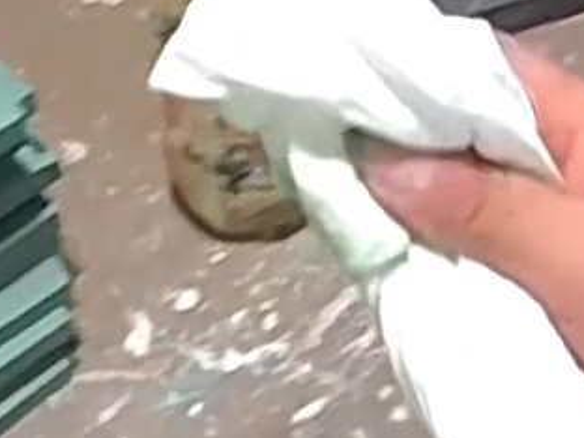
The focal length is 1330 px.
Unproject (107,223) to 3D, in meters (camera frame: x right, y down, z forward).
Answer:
(-0.082, 0.002, 0.595)

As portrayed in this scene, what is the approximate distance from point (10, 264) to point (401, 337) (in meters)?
0.260

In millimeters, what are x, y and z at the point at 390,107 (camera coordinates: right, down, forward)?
(21, -24, 284)

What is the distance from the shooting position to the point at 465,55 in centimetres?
28.7

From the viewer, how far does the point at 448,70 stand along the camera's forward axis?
0.286 metres

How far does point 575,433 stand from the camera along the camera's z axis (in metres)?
0.277

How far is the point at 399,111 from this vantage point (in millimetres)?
284

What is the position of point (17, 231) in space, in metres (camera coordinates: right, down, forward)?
(-0.102, 0.004, 0.500)

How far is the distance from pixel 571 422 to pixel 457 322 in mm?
33

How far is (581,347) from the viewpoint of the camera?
0.966ft

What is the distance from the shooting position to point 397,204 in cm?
29.9

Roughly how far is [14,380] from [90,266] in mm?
73

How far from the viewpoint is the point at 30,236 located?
0.518 metres

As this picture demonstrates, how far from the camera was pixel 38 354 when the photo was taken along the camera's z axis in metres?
0.529

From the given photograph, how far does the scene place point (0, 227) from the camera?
494 millimetres
